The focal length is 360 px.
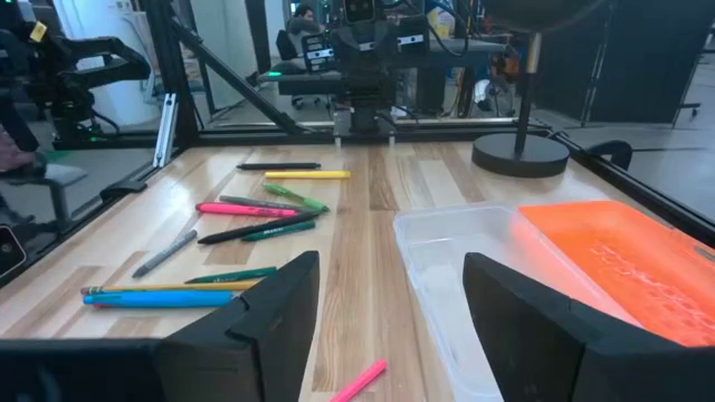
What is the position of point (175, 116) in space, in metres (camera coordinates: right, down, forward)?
(-0.353, -0.168, 0.700)

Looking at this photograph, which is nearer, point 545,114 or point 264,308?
point 264,308

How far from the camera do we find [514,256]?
375 millimetres

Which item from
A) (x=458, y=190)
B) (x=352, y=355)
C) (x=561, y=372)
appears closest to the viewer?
(x=561, y=372)

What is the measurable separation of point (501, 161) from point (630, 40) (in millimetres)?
3770

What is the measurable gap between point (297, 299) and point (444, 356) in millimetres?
200

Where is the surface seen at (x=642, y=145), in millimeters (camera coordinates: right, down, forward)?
(2517, -514, 3191)

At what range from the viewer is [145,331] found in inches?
11.81

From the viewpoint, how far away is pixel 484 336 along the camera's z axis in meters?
0.093

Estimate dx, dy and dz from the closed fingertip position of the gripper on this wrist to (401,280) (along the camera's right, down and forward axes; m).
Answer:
(0.031, 0.056, 0.242)

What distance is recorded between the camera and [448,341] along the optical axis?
0.925 ft

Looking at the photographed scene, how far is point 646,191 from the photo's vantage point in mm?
474

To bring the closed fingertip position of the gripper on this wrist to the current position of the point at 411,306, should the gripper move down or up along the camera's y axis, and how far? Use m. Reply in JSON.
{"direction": "down", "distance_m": 0.072}

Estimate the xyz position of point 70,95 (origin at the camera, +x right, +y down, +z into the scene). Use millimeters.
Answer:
(-570, -214, 713)

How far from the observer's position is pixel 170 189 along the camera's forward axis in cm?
56.0

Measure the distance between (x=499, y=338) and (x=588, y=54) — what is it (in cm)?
421.2

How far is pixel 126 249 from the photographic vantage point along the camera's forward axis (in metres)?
0.412

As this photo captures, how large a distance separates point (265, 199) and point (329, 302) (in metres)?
0.239

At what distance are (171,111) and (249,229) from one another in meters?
0.395

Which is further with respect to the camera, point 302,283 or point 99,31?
point 99,31

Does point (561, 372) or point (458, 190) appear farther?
point (458, 190)

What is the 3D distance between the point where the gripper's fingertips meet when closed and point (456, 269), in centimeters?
26.9

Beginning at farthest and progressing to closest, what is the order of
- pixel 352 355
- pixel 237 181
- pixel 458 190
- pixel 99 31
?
1. pixel 99 31
2. pixel 237 181
3. pixel 458 190
4. pixel 352 355

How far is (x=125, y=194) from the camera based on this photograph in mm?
544

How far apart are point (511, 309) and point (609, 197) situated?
528mm

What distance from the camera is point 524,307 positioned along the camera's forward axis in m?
0.074

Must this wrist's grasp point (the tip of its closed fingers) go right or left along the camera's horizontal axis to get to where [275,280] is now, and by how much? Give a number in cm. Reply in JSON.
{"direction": "left", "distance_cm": 3.0}
